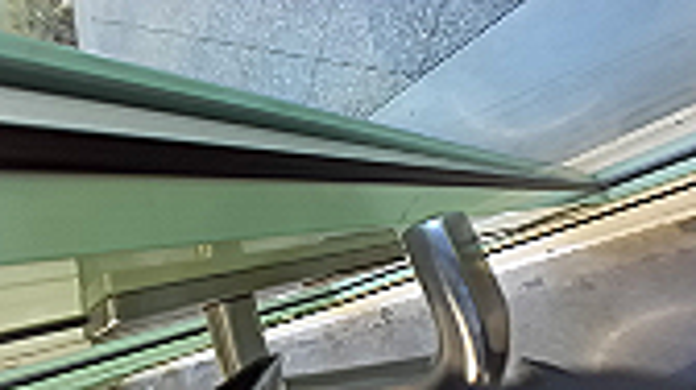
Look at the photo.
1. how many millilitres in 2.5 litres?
2500 millilitres
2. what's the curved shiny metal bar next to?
It's next to the pale green panel.
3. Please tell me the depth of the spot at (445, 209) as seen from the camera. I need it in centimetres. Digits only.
27.7
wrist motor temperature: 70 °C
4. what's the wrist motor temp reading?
The wrist motor is at 70 °C.
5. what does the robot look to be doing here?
Probably opening or closing a door.
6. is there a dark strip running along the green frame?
Yes, a dark strip runs along the green frame.
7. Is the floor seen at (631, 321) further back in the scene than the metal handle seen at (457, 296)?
yes
